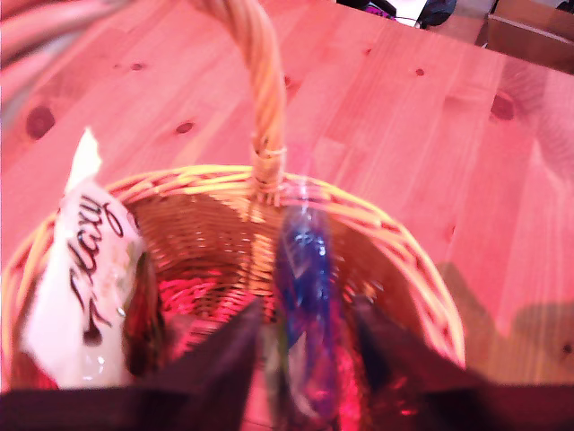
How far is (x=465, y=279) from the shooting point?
0.316 m

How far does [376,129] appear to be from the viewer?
391mm

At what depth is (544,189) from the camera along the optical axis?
1.182 feet

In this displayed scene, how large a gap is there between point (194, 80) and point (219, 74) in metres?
0.026

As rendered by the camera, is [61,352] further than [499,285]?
No

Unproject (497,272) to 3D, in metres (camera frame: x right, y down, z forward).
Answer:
(0.160, 0.041, 0.320)

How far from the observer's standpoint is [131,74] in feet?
1.380

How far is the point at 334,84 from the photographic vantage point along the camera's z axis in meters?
0.420

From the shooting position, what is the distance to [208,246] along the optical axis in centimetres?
25.8

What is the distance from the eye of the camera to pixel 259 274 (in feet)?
0.890

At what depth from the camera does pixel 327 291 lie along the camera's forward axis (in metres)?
0.147

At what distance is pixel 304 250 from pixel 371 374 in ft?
0.185

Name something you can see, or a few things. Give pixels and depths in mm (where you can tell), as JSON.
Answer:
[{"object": "woven basket", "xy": [421, 270], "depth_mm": 188}, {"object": "handle", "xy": [261, 81]}, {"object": "Galaxy bag", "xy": [76, 270], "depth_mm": 153}]

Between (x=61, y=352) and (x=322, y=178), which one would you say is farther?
(x=322, y=178)

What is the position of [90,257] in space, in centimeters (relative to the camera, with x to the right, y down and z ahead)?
(-8.2, 1.5, 16.5)

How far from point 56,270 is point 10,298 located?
0.204 feet

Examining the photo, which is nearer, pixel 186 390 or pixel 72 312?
pixel 186 390

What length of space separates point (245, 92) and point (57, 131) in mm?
180
